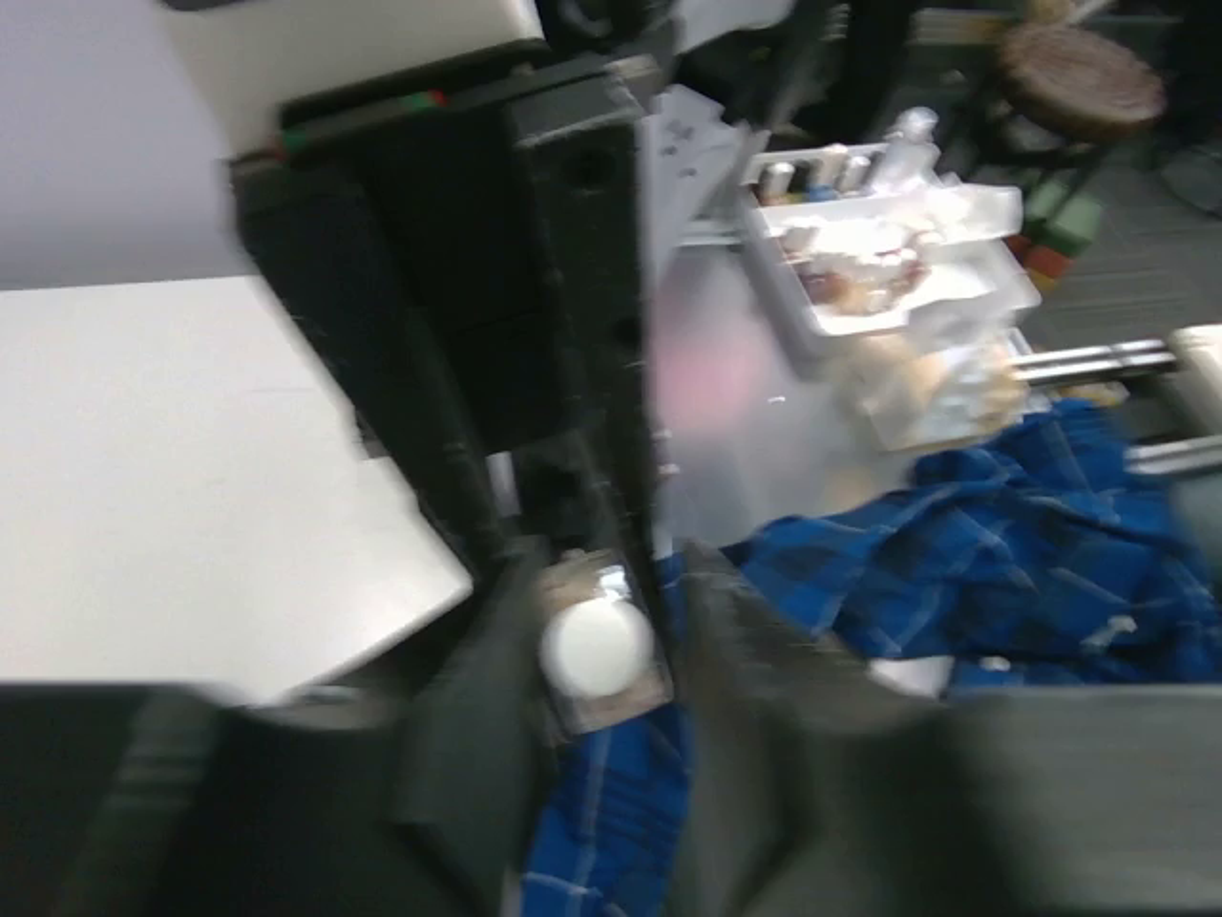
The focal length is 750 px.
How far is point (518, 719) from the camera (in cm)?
10.1
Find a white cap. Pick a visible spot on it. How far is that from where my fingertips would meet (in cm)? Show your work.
Where the fingertips would meet: pixel (607, 556), depth ≈ 14.9 cm
White cap: pixel (596, 650), depth ≈ 15.0 cm
Ahead = object depth − fingertip depth = 15.0 − 14.9 = 0.1 cm
Right of the fingertips ≈ -0.2 cm
Down from the fingertips ≈ 1.9 cm
Total distance = √(ahead² + right² + down²) = √(0.1² + (-0.2)² + 1.9²) = 1.9 cm
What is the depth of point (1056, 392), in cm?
75.2
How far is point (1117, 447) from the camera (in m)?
0.63
